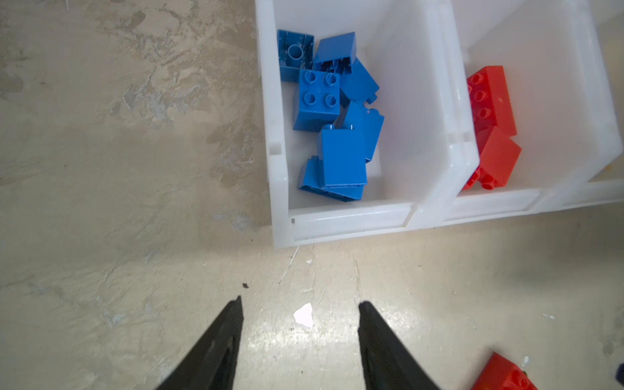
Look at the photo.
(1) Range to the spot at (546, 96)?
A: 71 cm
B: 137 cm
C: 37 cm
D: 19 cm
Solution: D
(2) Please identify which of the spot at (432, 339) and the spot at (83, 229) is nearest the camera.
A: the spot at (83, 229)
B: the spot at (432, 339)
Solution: A
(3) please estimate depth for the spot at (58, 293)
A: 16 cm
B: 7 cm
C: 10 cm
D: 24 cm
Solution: A
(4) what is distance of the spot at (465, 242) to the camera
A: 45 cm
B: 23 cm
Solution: B
